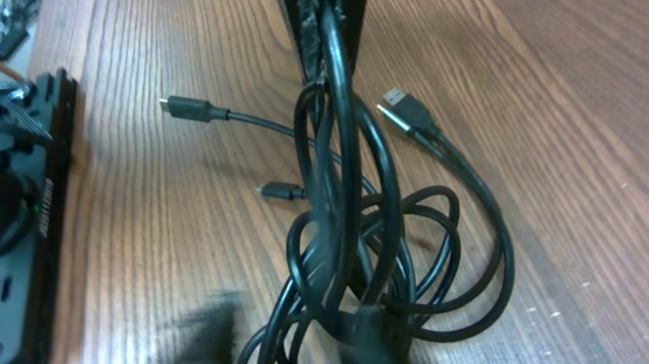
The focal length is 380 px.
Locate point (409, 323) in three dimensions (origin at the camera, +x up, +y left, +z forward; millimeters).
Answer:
(-70, -42, 191)

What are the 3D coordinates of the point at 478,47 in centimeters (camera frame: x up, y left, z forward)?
(10.0, -11.4, 28.7)

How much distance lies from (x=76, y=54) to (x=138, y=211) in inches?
8.49

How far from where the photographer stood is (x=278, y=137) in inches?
10.87

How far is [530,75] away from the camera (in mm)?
269

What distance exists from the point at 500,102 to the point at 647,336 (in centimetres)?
15.0

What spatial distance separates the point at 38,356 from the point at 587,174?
0.340 meters

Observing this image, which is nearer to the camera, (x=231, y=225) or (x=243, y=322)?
(x=243, y=322)

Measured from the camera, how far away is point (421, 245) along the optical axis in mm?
223

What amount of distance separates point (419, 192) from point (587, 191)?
9.3cm

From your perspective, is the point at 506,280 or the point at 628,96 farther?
the point at 628,96

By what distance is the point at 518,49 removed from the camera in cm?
28.1

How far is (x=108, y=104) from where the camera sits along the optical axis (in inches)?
12.68

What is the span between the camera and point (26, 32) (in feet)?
6.359

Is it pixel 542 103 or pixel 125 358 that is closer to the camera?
pixel 125 358

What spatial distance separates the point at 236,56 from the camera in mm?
325

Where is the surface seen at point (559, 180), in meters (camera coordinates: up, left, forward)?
(0.001, -0.137, 0.230)

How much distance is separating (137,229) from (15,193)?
0.079 metres

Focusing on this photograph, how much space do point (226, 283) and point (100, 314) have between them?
0.084m

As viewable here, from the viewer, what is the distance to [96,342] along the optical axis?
0.223 m

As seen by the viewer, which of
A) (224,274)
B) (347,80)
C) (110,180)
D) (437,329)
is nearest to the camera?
(347,80)

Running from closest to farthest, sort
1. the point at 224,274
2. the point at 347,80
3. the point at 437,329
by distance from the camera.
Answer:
1. the point at 347,80
2. the point at 437,329
3. the point at 224,274

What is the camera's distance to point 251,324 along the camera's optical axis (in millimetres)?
216
